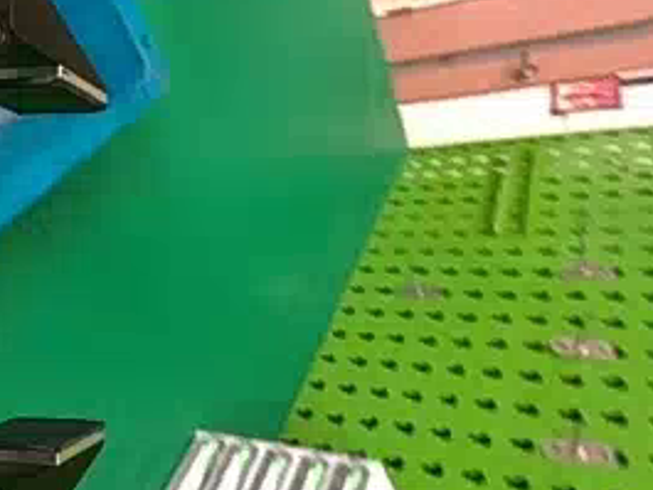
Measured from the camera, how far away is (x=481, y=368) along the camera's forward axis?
70.8cm

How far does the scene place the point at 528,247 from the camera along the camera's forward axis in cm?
85.9

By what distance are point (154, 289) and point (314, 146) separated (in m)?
0.391

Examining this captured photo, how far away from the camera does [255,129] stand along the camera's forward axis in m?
0.706

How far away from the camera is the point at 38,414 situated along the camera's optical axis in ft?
1.409

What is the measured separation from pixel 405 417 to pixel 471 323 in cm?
17.9

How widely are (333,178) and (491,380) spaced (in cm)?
41.3

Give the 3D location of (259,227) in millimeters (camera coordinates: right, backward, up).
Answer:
(-87, -709, 22)

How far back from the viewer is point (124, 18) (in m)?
0.385

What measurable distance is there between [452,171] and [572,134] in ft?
0.869

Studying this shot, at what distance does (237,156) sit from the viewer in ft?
2.204

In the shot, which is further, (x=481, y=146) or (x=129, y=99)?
(x=481, y=146)

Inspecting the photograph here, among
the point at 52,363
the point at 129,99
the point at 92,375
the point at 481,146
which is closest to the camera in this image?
the point at 129,99

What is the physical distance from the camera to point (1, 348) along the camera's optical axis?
40.7 cm

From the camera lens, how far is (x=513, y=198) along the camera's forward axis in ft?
3.195

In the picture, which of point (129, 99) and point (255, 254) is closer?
point (129, 99)

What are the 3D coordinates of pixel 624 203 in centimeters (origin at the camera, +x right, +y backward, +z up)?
(49.8, -87.1, 7.0)

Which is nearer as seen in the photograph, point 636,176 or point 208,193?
point 208,193

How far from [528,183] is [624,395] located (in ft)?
1.585

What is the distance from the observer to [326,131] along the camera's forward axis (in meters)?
0.882

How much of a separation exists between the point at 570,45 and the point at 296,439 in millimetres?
2051

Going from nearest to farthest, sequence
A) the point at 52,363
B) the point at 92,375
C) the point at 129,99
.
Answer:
the point at 129,99 < the point at 52,363 < the point at 92,375

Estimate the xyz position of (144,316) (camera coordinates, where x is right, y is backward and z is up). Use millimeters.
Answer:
(-180, -530, -71)
